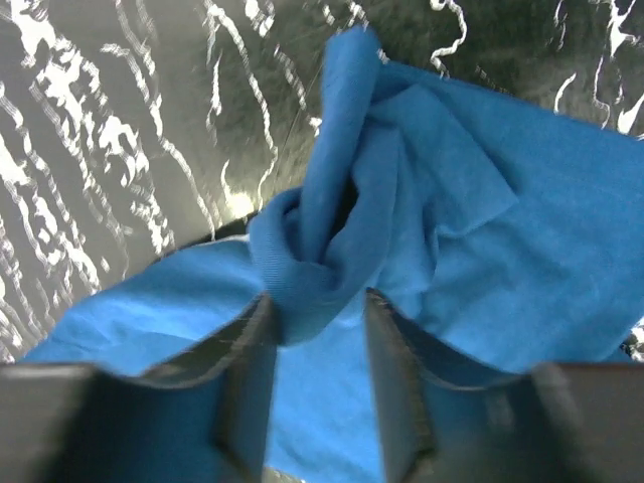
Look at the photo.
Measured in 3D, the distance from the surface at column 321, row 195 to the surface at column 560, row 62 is 12.1 cm.
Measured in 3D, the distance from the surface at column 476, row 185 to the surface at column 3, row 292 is 46.6 cm.
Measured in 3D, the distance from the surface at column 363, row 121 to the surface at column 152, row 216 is 18.3 cm.
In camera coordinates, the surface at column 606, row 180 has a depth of 17.9 cm.
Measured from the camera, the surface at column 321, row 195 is 16.2 cm away.
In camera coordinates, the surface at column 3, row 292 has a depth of 40.4 cm.
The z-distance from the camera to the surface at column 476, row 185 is 19.2 cm.
